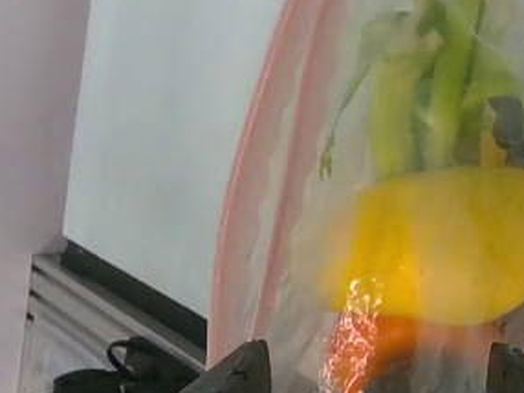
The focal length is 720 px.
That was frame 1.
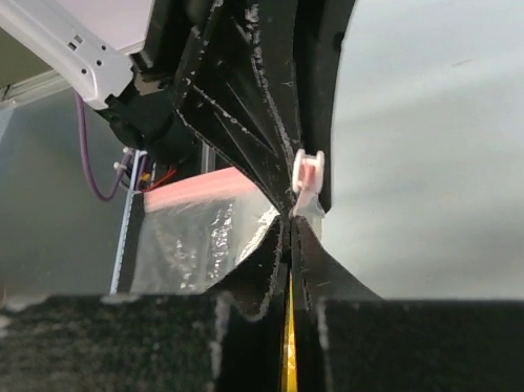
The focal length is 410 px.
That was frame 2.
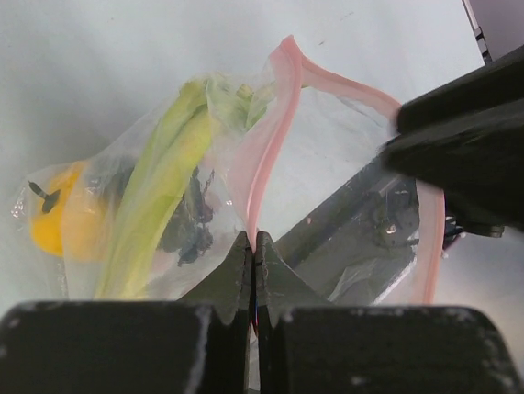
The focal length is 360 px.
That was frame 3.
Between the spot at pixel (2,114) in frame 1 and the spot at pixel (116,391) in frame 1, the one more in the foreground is the spot at pixel (116,391) in frame 1.
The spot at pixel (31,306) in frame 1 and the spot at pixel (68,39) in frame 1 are 31.1 cm apart.
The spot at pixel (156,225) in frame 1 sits 71.0 cm from the camera.
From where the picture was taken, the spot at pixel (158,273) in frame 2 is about 52.6 cm away.
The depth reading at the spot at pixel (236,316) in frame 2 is 4.0 cm.
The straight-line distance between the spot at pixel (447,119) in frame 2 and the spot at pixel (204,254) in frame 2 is 33.2 cm.
